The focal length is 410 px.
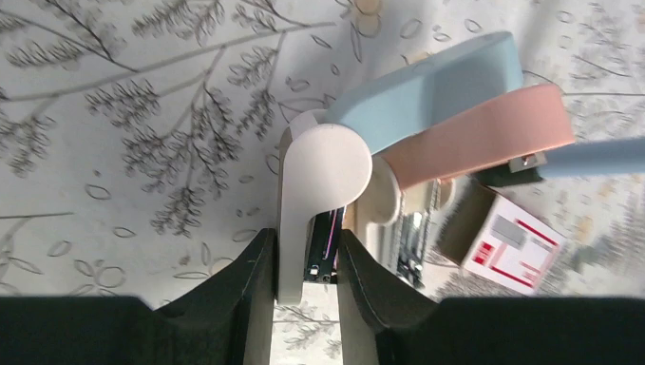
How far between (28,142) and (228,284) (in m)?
0.07

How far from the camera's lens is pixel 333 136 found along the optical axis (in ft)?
0.35

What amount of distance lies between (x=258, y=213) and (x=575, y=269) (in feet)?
0.73

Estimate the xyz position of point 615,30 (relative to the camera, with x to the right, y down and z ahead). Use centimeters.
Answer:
(14.6, -7.6, 20.5)

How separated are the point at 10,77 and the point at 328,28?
92 millimetres

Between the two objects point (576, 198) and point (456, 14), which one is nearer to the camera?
point (456, 14)

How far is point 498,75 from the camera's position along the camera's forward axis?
4.54 inches

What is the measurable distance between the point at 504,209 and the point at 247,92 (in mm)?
126

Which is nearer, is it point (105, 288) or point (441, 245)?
point (105, 288)

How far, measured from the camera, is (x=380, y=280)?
9.3 cm

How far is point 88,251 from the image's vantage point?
0.408 ft

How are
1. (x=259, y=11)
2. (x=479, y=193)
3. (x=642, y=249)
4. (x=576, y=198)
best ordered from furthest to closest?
1. (x=642, y=249)
2. (x=576, y=198)
3. (x=479, y=193)
4. (x=259, y=11)

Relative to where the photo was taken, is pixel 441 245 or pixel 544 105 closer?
pixel 544 105

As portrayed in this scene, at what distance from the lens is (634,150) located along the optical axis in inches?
5.68

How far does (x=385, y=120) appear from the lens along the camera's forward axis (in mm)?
115

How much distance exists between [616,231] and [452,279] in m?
0.14

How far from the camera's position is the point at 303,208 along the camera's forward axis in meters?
0.12

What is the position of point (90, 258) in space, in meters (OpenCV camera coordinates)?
(-0.072, 0.024, 0.125)

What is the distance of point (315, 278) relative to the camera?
13.7cm

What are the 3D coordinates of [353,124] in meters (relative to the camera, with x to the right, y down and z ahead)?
(0.009, -0.016, 0.112)

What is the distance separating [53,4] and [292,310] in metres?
0.13

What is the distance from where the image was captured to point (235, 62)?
0.414ft

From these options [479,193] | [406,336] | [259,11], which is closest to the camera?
[406,336]
